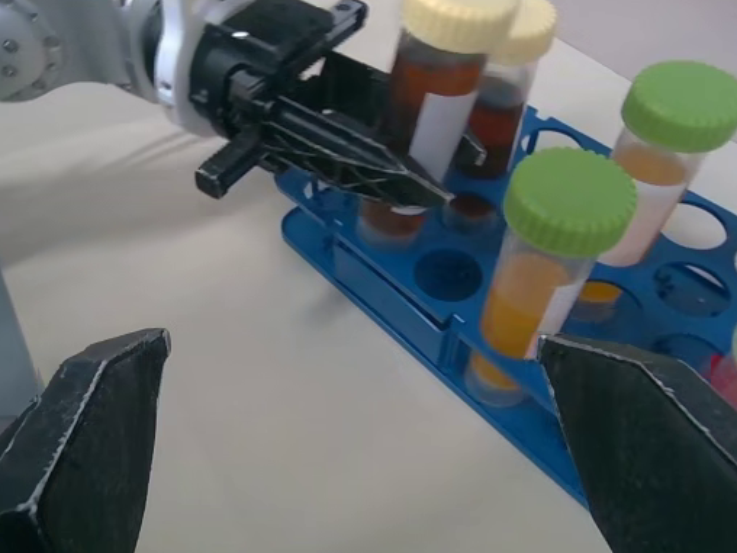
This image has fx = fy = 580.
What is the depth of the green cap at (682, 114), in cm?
18.9
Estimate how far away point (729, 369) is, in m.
0.153
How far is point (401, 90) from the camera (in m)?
0.199
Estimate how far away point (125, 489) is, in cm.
7.8
